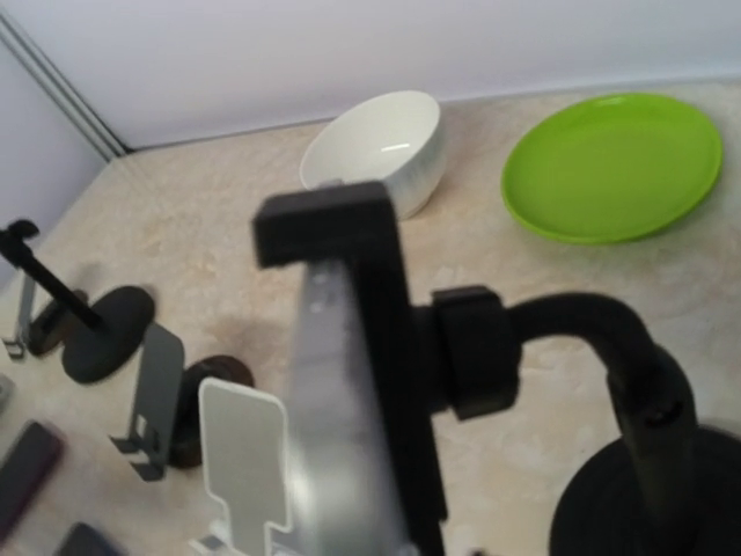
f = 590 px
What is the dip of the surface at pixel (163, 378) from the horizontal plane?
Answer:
about 33 deg
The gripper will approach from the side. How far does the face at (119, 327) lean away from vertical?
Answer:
about 83 deg
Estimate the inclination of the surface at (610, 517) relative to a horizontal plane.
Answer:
about 7 deg
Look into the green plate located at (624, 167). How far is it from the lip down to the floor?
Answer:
about 1.2 centimetres
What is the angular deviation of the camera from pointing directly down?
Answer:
about 50 deg
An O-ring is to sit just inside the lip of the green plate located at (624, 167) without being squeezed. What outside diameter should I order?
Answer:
about 13.7 centimetres
